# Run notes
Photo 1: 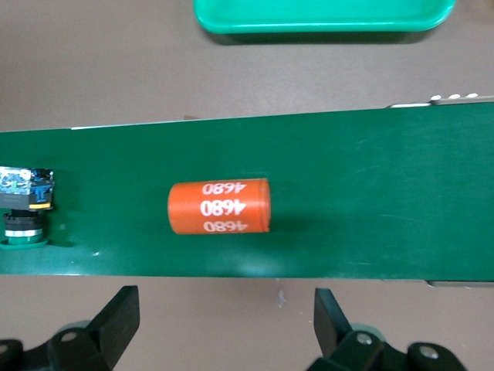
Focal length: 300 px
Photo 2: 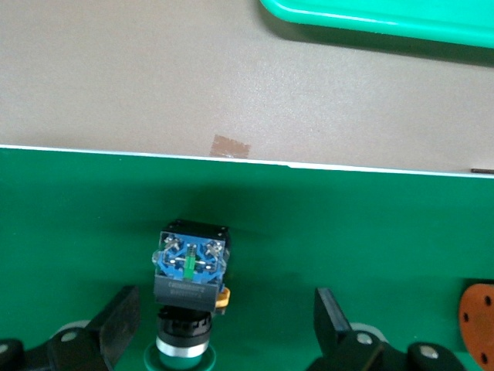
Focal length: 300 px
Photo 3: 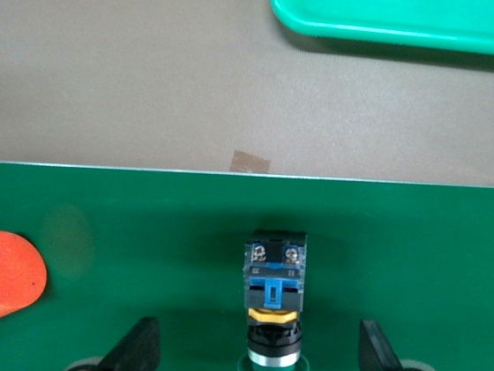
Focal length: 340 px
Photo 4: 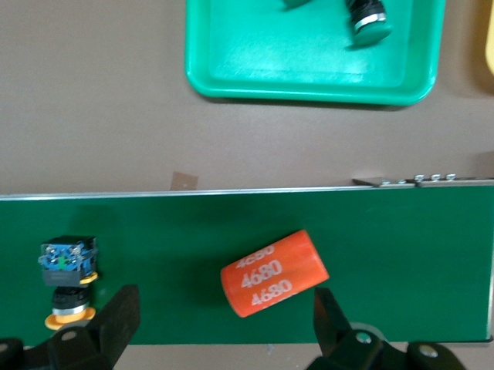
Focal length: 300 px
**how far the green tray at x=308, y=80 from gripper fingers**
approximately 246 millimeters

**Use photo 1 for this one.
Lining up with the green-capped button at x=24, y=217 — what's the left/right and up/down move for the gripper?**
left: 204 millimeters; up: 16 millimeters

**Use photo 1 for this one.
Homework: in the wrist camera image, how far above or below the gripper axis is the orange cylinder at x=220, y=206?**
up: 37 millimeters

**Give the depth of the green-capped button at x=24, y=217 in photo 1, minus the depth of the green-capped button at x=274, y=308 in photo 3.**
126 millimeters

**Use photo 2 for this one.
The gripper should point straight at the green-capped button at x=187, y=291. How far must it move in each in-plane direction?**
left: 20 millimeters; up: 10 millimeters

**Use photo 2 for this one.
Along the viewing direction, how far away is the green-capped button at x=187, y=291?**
approximately 147 millimeters

